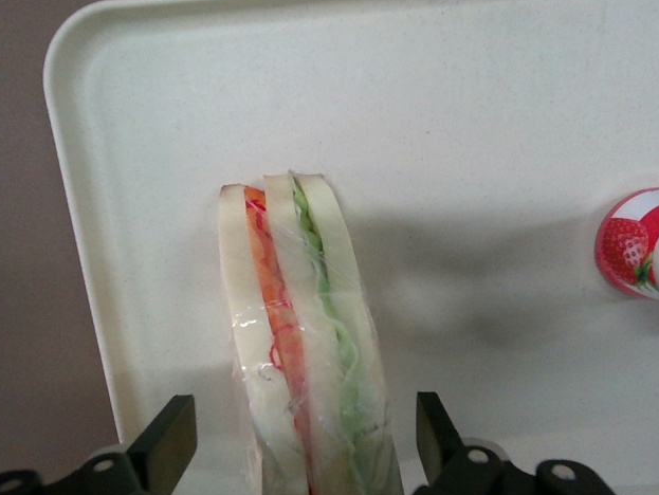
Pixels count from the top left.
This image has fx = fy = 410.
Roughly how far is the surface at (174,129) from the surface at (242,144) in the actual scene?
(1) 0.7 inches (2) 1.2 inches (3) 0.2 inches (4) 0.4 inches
2
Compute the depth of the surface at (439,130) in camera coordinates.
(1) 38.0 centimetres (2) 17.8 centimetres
2
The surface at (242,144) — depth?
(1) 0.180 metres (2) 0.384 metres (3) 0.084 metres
1
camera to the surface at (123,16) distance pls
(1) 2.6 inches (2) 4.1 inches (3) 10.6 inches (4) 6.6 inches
4
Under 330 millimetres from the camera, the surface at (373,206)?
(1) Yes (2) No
1
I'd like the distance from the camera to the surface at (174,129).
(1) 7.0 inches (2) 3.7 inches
1
